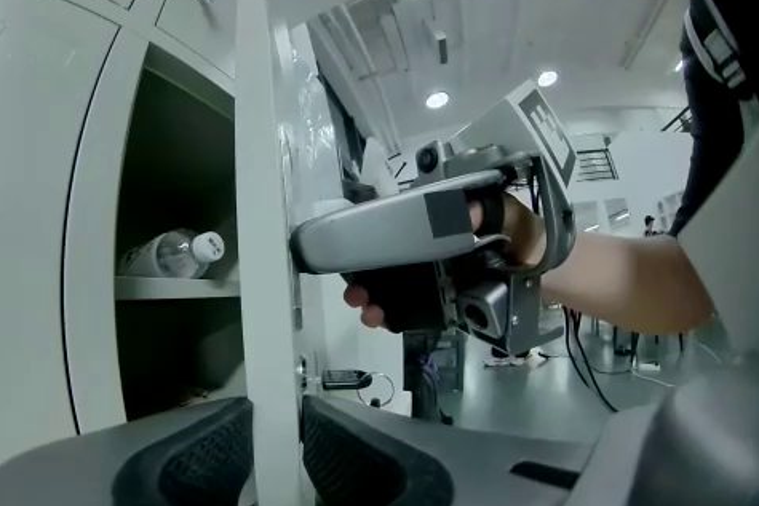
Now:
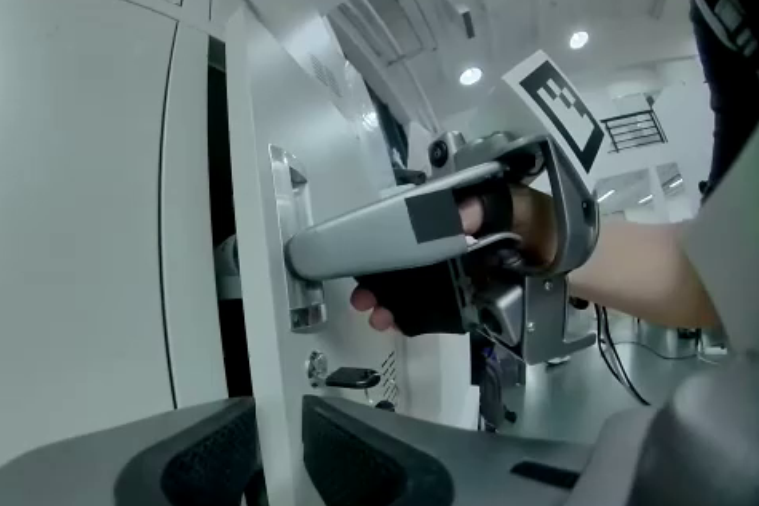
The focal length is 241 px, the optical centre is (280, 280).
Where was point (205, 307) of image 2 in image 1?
[102, 310]
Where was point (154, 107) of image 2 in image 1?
[77, 115]
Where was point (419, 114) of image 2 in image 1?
[383, 130]
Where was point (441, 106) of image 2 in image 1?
[405, 125]
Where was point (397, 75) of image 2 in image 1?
[366, 91]
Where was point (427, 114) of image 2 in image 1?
[390, 131]
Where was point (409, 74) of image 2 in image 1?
[379, 91]
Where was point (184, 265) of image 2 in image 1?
[87, 268]
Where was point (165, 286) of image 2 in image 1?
[67, 287]
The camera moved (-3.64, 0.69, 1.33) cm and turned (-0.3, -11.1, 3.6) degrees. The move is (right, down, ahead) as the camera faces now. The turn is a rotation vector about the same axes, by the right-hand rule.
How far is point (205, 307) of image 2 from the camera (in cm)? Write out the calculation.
In image 1: (102, 310)
Lens distortion: too large to triangulate
Estimated depth: about 13.3 cm
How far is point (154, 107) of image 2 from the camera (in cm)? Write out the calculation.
In image 1: (77, 115)
Lens distortion: too large to triangulate
Estimated depth: about 12.1 cm
